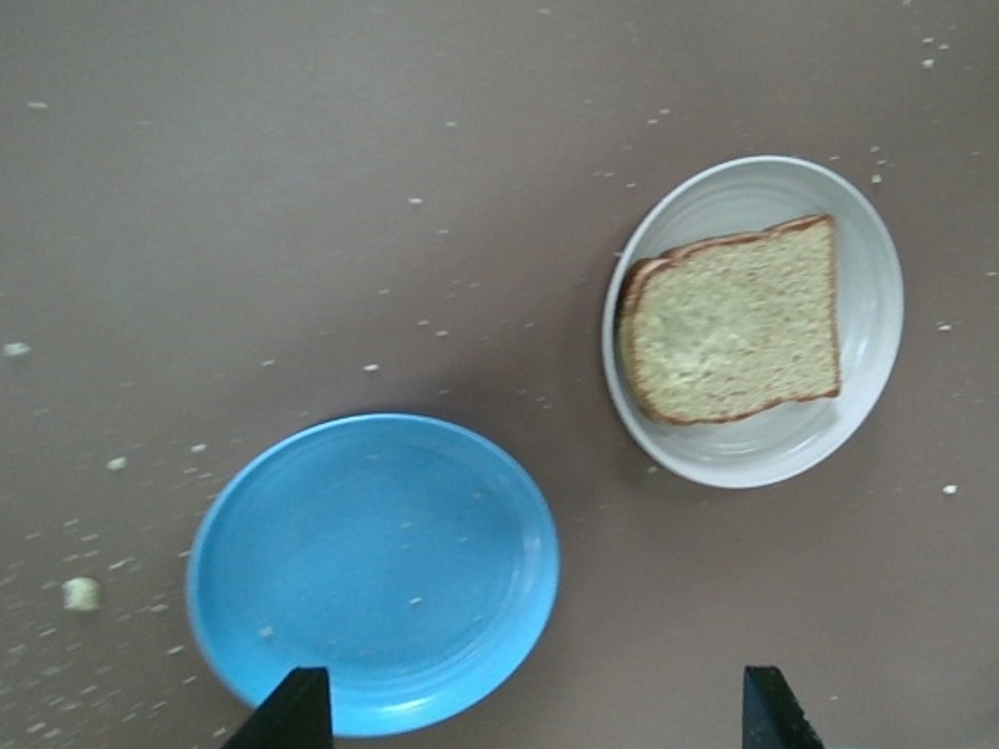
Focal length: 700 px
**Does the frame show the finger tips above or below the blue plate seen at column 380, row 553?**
below

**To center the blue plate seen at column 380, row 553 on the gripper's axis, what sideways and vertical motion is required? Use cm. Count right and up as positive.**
(-10.7, -3.7)

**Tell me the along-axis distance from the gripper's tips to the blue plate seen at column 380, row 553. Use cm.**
23.5

